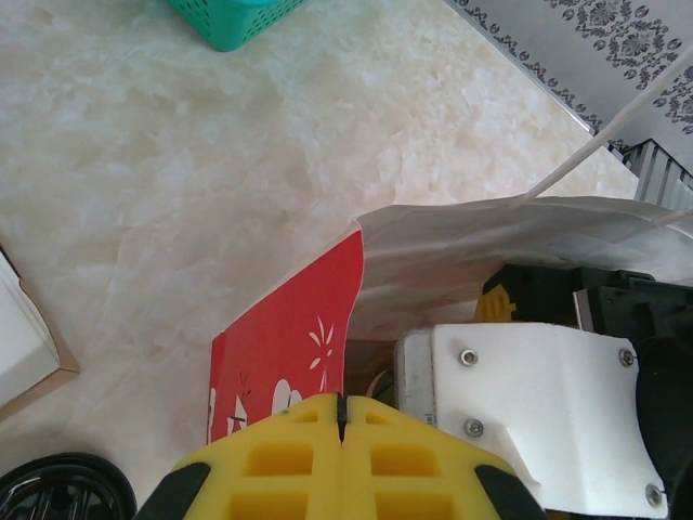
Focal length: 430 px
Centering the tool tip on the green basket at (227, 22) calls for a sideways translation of 9.6 cm to the left.
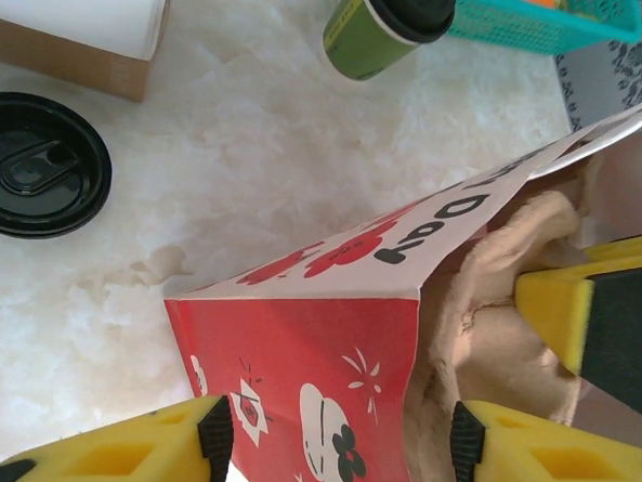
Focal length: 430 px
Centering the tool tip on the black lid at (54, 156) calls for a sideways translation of 19.3 cm to the left.
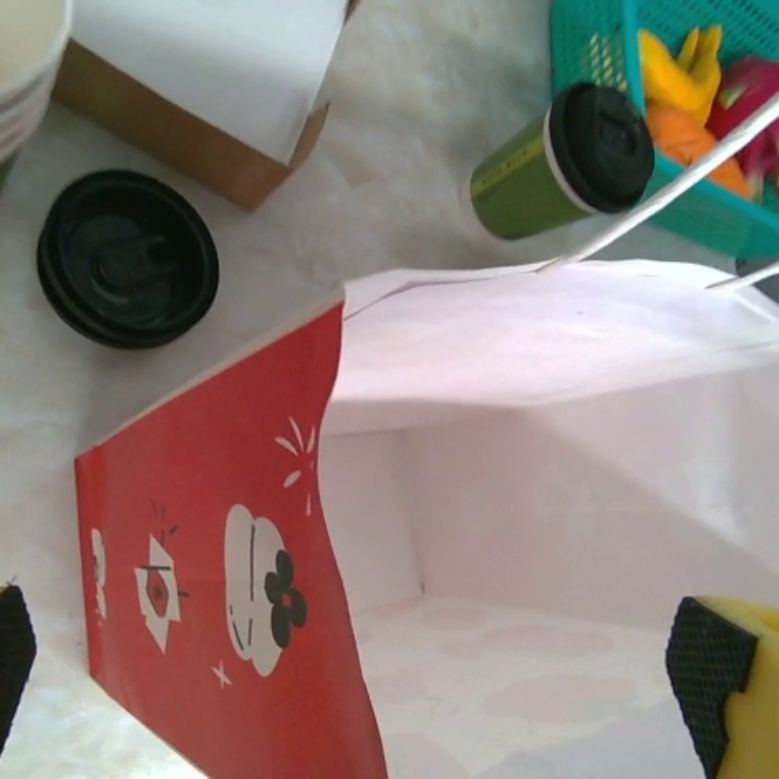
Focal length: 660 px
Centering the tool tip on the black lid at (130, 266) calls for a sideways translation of 11.6 cm to the left.
